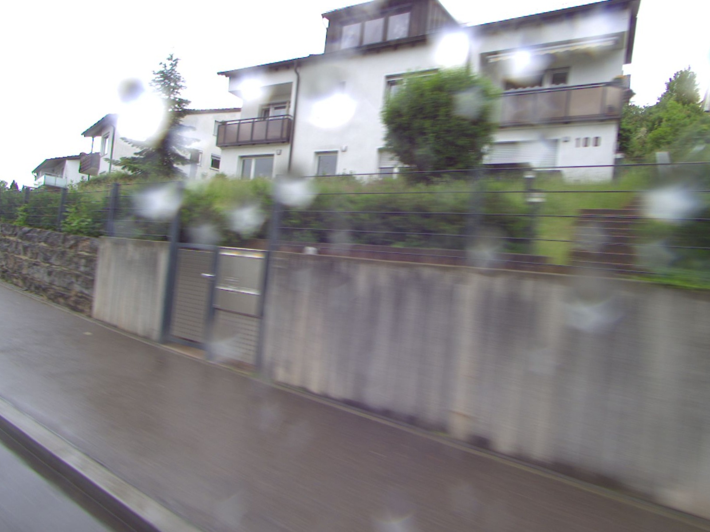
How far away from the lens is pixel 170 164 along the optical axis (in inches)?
670

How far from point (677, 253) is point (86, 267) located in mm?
9264

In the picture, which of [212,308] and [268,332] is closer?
[268,332]

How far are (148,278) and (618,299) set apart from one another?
6252 millimetres

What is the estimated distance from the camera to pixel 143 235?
7.20 m

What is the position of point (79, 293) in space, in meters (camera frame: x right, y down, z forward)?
(-5.27, 0.51, 8.36)

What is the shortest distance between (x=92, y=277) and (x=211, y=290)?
3.65 metres

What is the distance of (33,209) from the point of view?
1166 centimetres

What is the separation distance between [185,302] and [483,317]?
4298 mm

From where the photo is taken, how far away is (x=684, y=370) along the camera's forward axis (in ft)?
10.3

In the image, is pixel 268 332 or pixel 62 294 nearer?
pixel 268 332

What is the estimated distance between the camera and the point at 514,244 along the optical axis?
17.9ft

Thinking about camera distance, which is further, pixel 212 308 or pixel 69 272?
pixel 69 272

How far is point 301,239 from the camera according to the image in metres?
7.16

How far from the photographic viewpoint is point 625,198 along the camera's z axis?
9171mm

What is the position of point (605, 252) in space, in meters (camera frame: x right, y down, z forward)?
(3.40, -0.17, 5.94)

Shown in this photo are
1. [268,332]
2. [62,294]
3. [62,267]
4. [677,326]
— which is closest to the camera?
[677,326]

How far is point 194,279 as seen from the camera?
6145 millimetres

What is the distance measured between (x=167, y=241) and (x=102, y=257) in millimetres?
1528

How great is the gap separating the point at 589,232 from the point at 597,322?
362cm

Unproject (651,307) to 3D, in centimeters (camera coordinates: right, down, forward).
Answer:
(223, 30, 328)

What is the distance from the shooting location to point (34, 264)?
32.4 feet

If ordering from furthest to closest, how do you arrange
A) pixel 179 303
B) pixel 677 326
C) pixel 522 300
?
pixel 179 303 > pixel 522 300 > pixel 677 326
